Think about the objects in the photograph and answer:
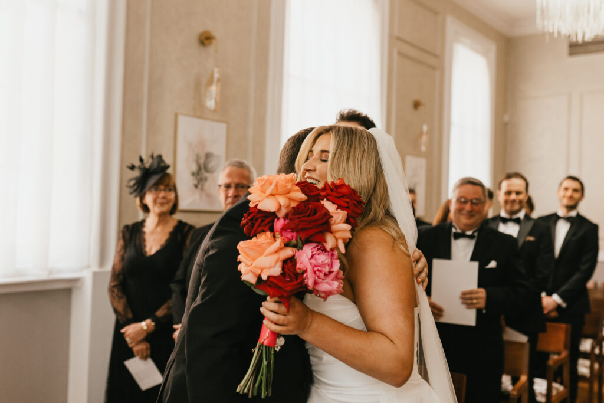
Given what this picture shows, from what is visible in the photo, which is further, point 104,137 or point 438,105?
point 438,105

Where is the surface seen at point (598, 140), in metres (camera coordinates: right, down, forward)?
(5.10, -1.05, 9.62)

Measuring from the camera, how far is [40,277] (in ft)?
12.3

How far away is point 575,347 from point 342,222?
16.2 ft

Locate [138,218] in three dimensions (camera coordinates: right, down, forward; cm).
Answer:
(-126, 13, 432)

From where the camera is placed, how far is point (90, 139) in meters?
4.05

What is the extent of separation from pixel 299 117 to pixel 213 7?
5.08 ft

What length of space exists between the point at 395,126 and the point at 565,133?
4.15 m

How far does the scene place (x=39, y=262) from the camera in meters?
3.73

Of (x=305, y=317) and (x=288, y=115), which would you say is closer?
(x=305, y=317)

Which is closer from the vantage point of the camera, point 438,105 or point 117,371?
point 117,371

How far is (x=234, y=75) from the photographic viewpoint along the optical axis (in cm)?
517

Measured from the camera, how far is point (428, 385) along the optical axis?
208 cm

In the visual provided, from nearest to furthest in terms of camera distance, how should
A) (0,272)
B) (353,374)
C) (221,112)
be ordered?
(353,374) < (0,272) < (221,112)

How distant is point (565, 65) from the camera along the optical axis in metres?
9.93

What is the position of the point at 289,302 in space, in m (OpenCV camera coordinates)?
(-0.03, 0.28, 1.53)

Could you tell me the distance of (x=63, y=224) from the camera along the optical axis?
3.91m

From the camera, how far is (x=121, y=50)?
416cm

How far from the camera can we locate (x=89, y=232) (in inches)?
160

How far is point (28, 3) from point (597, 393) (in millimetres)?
6530

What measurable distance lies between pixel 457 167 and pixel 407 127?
5.60 feet

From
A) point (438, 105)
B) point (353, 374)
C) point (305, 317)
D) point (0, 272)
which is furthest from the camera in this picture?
point (438, 105)

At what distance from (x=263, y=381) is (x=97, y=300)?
282 centimetres
